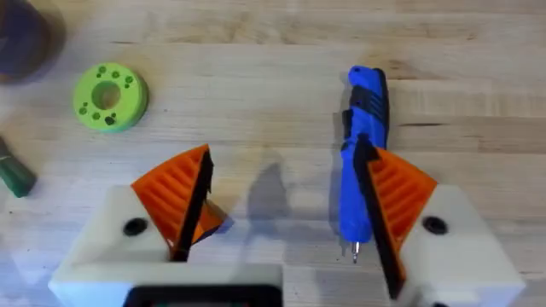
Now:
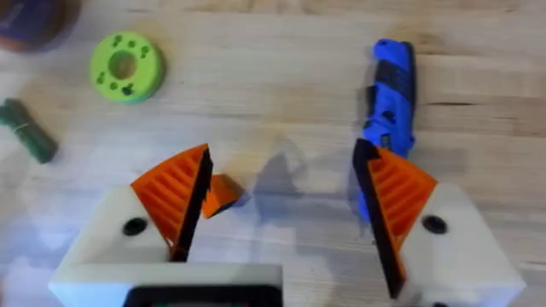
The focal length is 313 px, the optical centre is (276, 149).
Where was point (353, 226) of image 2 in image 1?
[335, 246]
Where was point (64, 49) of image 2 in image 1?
[46, 80]
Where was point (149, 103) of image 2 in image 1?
[132, 132]
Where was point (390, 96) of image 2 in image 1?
[365, 119]
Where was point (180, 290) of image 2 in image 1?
on the gripper
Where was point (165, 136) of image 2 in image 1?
[148, 164]
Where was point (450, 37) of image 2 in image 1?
[417, 63]
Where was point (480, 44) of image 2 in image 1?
[445, 69]
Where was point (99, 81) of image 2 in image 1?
[82, 111]
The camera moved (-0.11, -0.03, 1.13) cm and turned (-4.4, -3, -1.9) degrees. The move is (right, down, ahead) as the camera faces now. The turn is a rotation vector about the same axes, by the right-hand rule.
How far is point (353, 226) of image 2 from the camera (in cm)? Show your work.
In image 1: (335, 246)
Lens distortion: small
Without the rotation = (335, 246) rotated by (4.4, 3, 1.9) degrees = (348, 223)
Parallax in x = 348 - 353 = -5 px, too small to triangulate
Estimated depth ≈ 37.4 cm
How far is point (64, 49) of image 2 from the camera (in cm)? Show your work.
In image 1: (46, 80)
Lens distortion: small
Without the rotation = (46, 80) rotated by (4.4, 3, 1.9) degrees = (69, 50)
Parallax in x = 69 - 64 = 5 px, too small to triangulate
Estimated depth ≈ 42.7 cm
